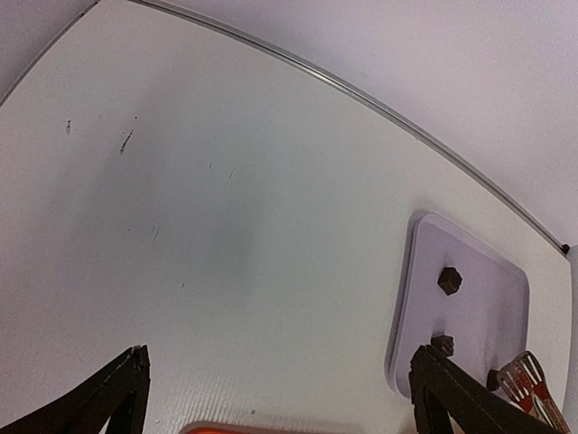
What advance is still needed to bring the fingertips level with the lilac tray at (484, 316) in cm? Number only.
Answer: 19.2
Operator question: is the lilac tray on the right of the gripper? (yes/no)
Answer: yes
